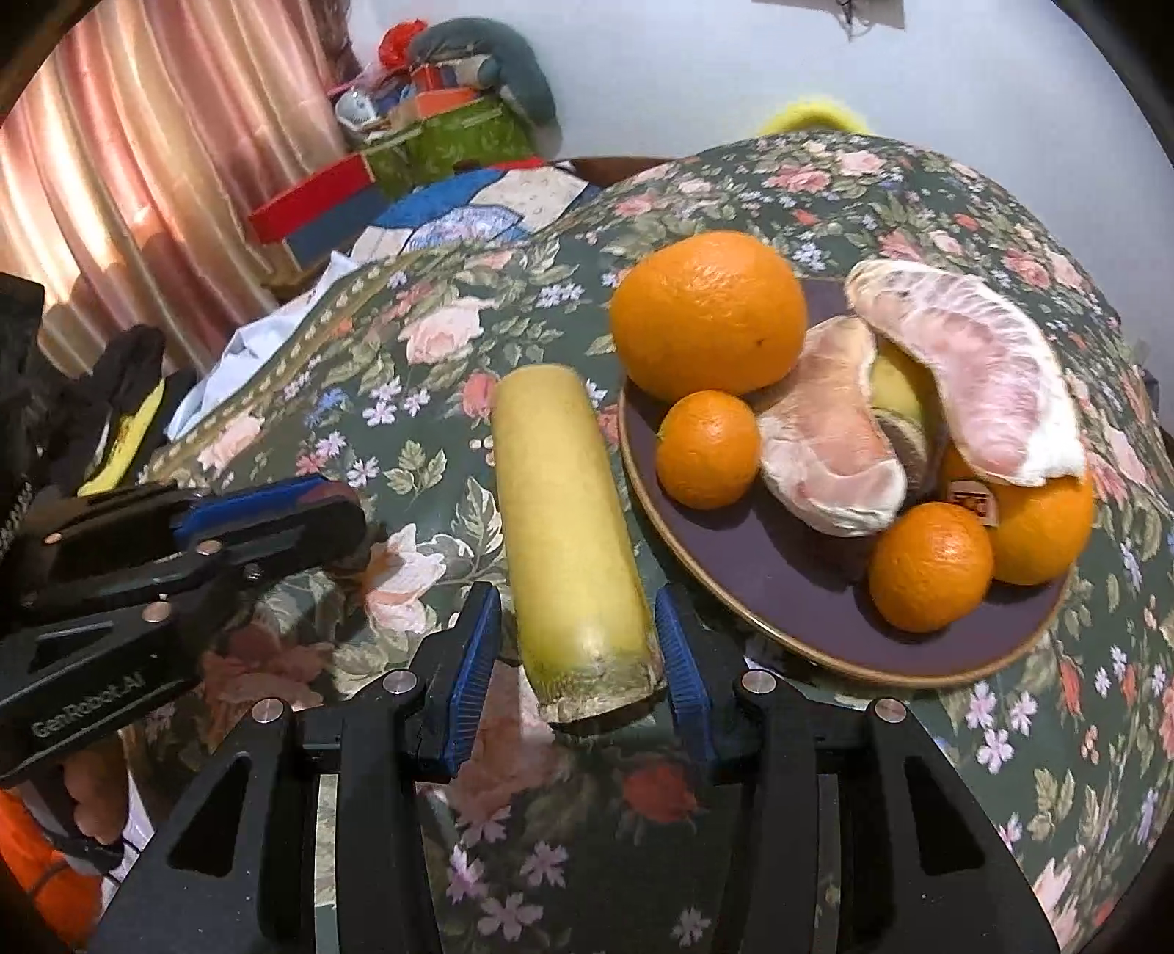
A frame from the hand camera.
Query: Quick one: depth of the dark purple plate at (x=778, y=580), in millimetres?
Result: 117 mm, roughly.
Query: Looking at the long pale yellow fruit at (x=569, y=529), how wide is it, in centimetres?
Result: Maybe 3 cm.
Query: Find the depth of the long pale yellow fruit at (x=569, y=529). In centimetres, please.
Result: Roughly 11 cm.
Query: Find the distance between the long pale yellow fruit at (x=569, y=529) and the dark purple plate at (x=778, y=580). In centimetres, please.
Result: Roughly 6 cm in a straight line.
